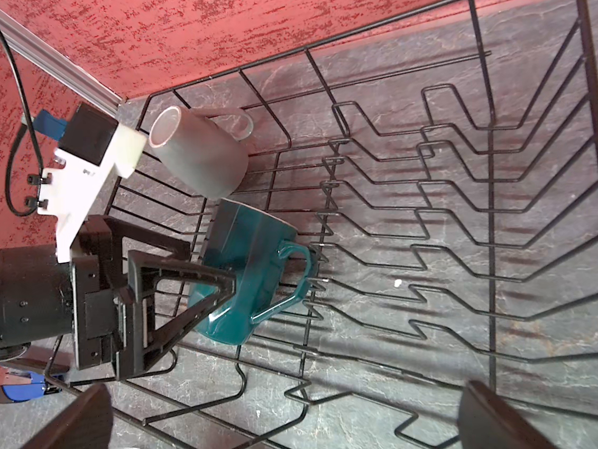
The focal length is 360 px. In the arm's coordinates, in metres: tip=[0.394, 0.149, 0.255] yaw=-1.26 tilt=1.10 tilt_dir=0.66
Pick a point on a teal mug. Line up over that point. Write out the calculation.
Teal mug: at (249, 242)
Spot straight below the gripper: (452, 416)
Offset right in the picture ≈ -0.126 m
Offset up in the picture ≈ 0.129 m
Picture right, in the arm's axes = (cos(yaw), sin(yaw)) = (cos(-1.26), sin(-1.26)) = (0.306, -0.952)
Picture up, in the arm's axes = (-sin(yaw), cos(yaw)) = (0.952, 0.306)
Move = offset right × picture right + offset up × picture up = -0.126 × (0.306, -0.952) + 0.129 × (0.952, 0.306) = (0.084, 0.159) m
Target = tip + move = (0.394, 0.149) + (0.084, 0.159) = (0.478, 0.308) m
Distance to move = √(0.084² + 0.159²) = 0.180 m
Lined up before moving (within 0.02 m)? 0.180 ≥ 0.02, so no
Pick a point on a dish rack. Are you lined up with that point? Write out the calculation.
Dish rack: at (429, 145)
Spot straight below the gripper: (452, 416)
Offset right in the picture ≈ 0.031 m (measured in the arm's xy plane; from this camera angle, the point appears left of the landing spot)
Offset up in the picture ≈ 0.218 m
Picture right, in the arm's axes = (cos(yaw), sin(yaw)) = (cos(-1.26), sin(-1.26)) = (0.306, -0.952)
Picture up, in the arm's axes = (-sin(yaw), cos(yaw)) = (0.952, 0.306)
Move = offset right × picture right + offset up × picture up = 0.031 × (0.306, -0.952) + 0.218 × (0.952, 0.306) = (0.217, 0.037) m
Target = tip + move = (0.394, 0.149) + (0.217, 0.037) = (0.611, 0.186) m
Distance to move = √(0.217² + 0.037²) = 0.220 m
Lined up (within 0.02 m)? 0.220 ≥ 0.02, so no
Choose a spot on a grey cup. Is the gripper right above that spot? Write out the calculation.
Grey cup: at (196, 149)
Spot straight below the gripper: (452, 416)
Offset right in the picture ≈ -0.195 m
Offset up in the picture ≈ 0.247 m
Picture right, in the arm's axes = (cos(yaw), sin(yaw)) = (cos(-1.26), sin(-1.26)) = (0.306, -0.952)
Picture up, in the arm's axes = (-sin(yaw), cos(yaw)) = (0.952, 0.306)
Move = offset right × picture right + offset up × picture up = -0.195 × (0.306, -0.952) + 0.247 × (0.952, 0.306) = (0.175, 0.261) m
Target = tip + move = (0.394, 0.149) + (0.175, 0.261) = (0.569, 0.410) m
Distance to move = √(0.175² + 0.261²) = 0.314 m
Lined up (within 0.02 m)? 0.314 ≥ 0.02, so no
